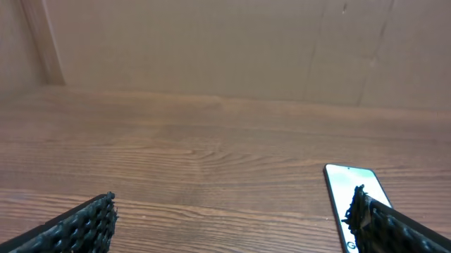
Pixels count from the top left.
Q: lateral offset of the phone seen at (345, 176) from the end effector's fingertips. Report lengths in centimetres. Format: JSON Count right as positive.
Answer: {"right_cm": 18.2}
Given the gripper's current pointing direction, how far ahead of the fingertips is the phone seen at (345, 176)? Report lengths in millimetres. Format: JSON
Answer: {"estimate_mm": 208}
